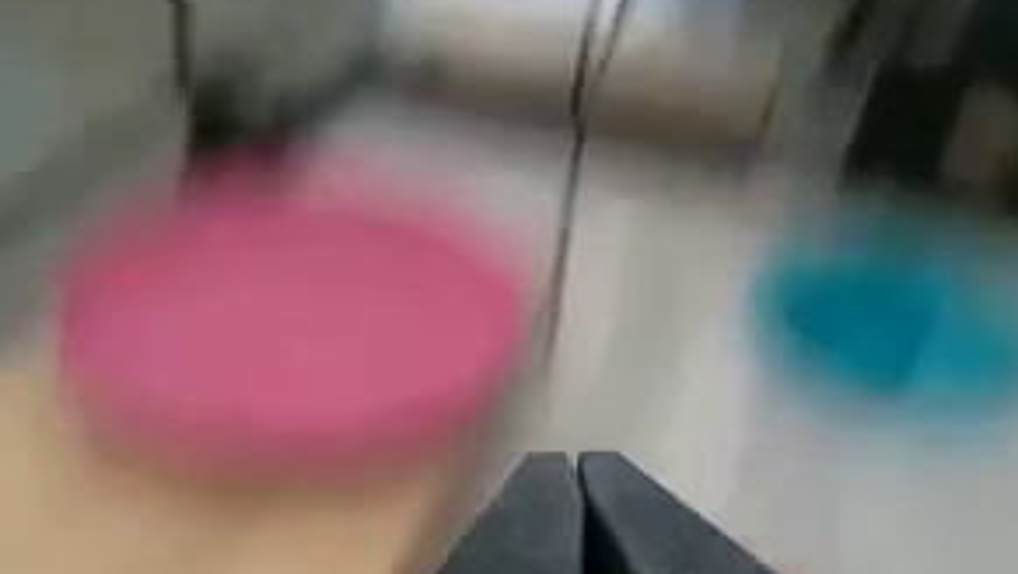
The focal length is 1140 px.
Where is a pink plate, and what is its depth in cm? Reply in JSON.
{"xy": [292, 316], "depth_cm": 49.2}
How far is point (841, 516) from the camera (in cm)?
48.1
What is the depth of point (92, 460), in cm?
42.1
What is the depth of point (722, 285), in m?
0.61
